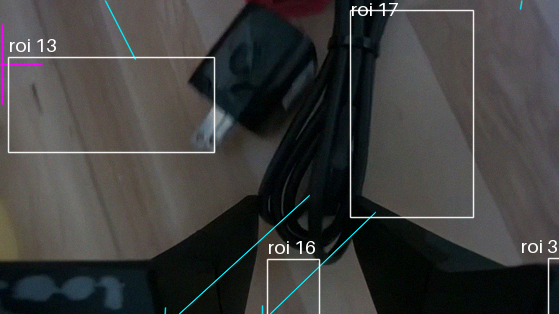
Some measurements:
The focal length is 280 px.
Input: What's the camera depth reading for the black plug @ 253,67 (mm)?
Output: 95
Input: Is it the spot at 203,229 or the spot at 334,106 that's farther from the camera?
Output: spot at 334,106
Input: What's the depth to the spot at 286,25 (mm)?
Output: 95
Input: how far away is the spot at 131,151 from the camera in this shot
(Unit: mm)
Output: 136
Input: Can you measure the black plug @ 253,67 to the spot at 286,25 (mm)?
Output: 18
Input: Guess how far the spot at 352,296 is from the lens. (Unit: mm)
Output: 118
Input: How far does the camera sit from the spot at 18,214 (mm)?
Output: 143
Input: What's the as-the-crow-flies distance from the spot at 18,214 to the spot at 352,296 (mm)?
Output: 168
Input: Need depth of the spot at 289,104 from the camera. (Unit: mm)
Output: 108
